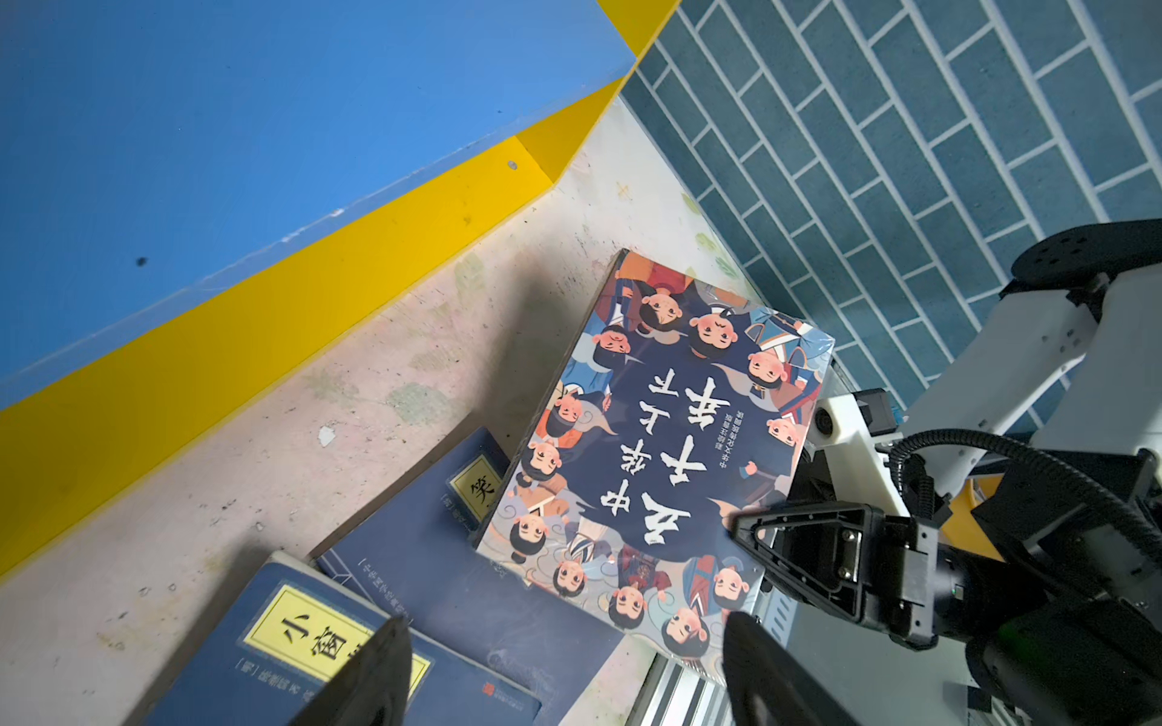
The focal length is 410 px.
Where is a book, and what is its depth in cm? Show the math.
Position in the image: (663, 442)
Endpoints: (596, 618), (740, 297)
Span in the image = √((740 − 596)² + (618 − 297)²) = 352 px
Real span ≈ 21.7 cm
Distance = focal length × real span / span in the image = 410 × 21.7 / 352 = 25.3 cm
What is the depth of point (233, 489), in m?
0.240
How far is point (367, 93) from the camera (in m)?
0.189
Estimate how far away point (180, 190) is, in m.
0.142
